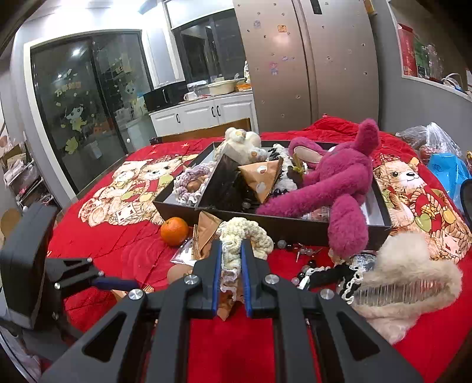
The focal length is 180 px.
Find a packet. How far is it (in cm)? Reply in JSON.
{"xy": [262, 176], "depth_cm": 20.2}
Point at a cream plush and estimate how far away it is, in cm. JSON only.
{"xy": [239, 141], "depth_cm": 25.1}
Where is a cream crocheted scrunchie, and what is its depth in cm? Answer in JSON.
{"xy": [244, 232], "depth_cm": 14.1}
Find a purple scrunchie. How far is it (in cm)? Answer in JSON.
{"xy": [188, 176], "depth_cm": 26.0}
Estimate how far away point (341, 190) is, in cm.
15.5
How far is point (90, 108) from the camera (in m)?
1.24
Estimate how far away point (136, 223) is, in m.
0.28
